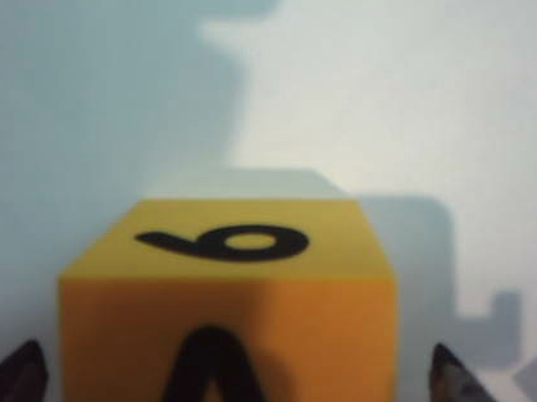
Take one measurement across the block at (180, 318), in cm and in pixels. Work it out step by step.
Physical size ≈ 4.7 cm
Edge pixels: (59, 318), (395, 318)
Size in pixels = 395 − 59 = 336 px
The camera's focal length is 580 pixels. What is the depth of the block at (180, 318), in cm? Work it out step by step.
Depth = focal length × physical size ÷ size in pixels = 580 × 4.7 ÷ 336 = 8.1 cm
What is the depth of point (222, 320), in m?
0.083
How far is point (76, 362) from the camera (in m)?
0.082
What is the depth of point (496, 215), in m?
0.137
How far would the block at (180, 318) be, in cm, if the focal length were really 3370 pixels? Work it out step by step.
Depth = focal length × physical size ÷ size in pixels = 3370 × 4.7 ÷ 336 = 47.1 cm
